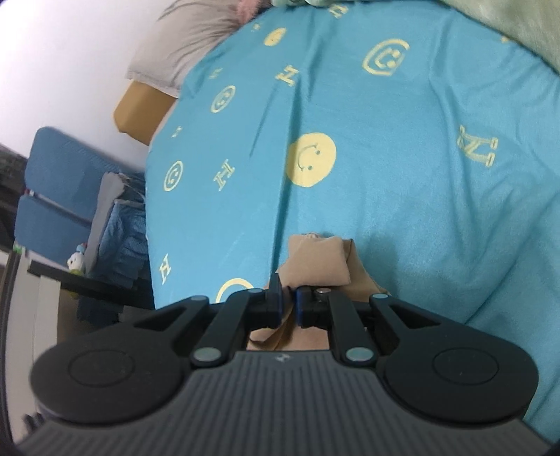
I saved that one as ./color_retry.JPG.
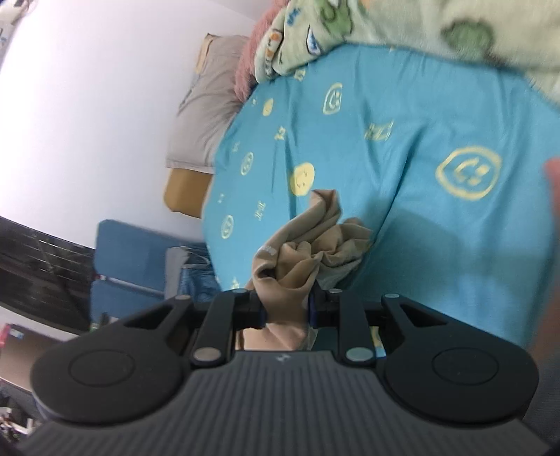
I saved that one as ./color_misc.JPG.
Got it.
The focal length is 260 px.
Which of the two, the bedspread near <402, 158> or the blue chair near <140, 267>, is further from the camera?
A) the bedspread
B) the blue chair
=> B
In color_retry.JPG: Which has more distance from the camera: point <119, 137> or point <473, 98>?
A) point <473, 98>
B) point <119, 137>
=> B
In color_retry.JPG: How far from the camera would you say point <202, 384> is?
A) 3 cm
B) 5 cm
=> B
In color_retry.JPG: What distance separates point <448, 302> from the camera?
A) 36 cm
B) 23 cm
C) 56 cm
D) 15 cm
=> D
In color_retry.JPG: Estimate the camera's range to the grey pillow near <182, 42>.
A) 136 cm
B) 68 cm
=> B
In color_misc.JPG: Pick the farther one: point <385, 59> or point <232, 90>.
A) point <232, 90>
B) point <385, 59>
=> A
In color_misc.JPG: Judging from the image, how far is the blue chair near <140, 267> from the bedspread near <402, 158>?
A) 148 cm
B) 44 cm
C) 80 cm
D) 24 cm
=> A
